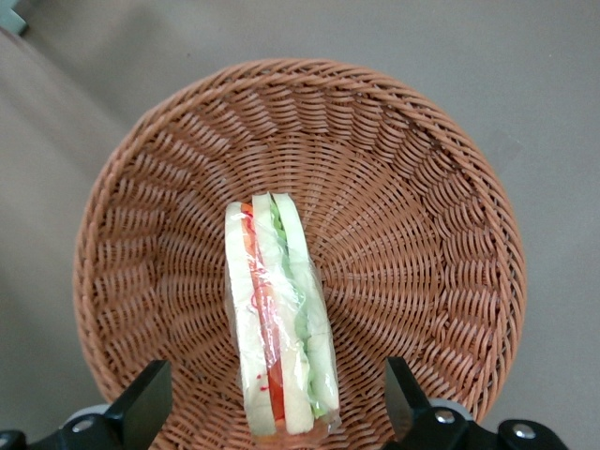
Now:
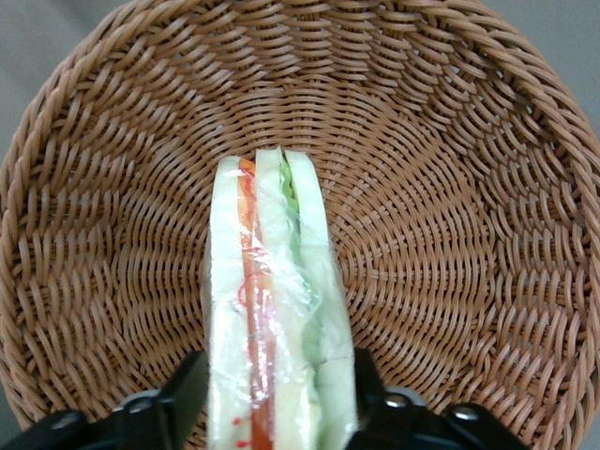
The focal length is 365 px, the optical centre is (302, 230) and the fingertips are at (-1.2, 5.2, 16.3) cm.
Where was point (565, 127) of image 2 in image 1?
[465, 160]
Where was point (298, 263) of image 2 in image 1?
[288, 276]
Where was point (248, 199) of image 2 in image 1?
[250, 234]
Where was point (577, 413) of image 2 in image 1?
[500, 362]
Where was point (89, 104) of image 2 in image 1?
[132, 179]
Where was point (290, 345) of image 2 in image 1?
[287, 329]
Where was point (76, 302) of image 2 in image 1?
[135, 319]
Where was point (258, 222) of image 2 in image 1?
[259, 250]
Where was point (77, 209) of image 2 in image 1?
[129, 252]
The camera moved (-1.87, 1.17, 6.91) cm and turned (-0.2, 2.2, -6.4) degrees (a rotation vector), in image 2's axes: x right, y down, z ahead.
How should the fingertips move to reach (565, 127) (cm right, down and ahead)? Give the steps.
Match in image 1: (465, 160)
Lens distortion: small
Corrected for the turn = (465, 160) rotated by (0.2, -2.2, 6.4) degrees = (455, 177)
Disparity in x = 455 − 565 = -110 px
Pixels from centre = 455 − 302 = 153 px
Depth = (focal length × move right − pixels from centre × move ahead) / disparity = (365 × (-1.87) − 153 × 6.91) / (-110) = (-682.55 − 1057.23) / (-110) = -1739.78 / (-110) = 15.8 cm
Right of the camera = (x − centre x) × depth / focal length = (565 − 302) × 15.8 / 365 = 11.4 cm
Down from the camera = (y − centre y) × depth / focal length = (127 − 230) × 15.8 / 365 = -4.5 cm
From the fingertips = (right, down, depth) − fingertips = (11.4, -4.5, 15.8) − (-1.2, 5.2, 16.3) = (12.6, -9.7, -0.5) cm
Between the fingers? no
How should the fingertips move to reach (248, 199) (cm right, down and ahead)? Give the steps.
Match in image 1: (250, 234)
Lens distortion: small
Corrected for the turn = (250, 234) rotated by (0.2, -2.2, 6.4) degrees = (236, 226)
Disparity in y = 226 − 199 = 27 px
Pixels from centre = 226 − 230 = -4 px
Depth = (focal length × move down − pixels from centre × move ahead) / disparity = (365 × 1.17 − (-4) × 6.91) / 27 = (427.05 − (-27.64)) / 27 = 454.69 / 27 = 16.8 cm
Right of the camera = (x − centre x) × depth / focal length = (248 − 302) × 16.8 / 365 = -2.5 cm
Down from the camera = (y − centre y) × depth / focal length = (199 − 230) × 16.8 / 365 = -1.4 cm
From the fingertips = (right, down, depth) − fingertips = (-2.5, -1.4, 16.8) − (-1.2, 5.2, 16.3) = (-1.3, -6.6, 0.5) cm
Between the fingers? no
